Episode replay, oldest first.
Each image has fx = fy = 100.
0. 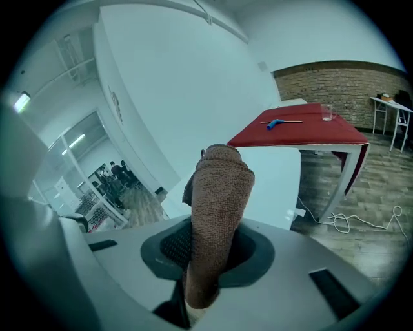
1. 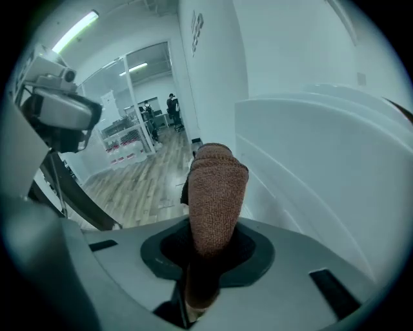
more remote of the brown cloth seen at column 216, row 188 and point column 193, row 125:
point column 193, row 125
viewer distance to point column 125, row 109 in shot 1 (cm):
158.0
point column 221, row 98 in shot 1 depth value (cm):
46.5
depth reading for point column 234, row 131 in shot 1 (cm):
44.2
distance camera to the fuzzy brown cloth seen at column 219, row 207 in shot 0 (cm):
6.5
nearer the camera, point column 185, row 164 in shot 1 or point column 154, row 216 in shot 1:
point column 154, row 216 in shot 1
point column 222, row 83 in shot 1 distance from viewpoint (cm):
38.9
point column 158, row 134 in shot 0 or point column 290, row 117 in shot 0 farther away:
point column 290, row 117 in shot 0
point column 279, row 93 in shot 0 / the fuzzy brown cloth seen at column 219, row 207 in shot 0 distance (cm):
267.3
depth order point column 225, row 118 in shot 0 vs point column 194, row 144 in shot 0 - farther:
point column 225, row 118 in shot 0
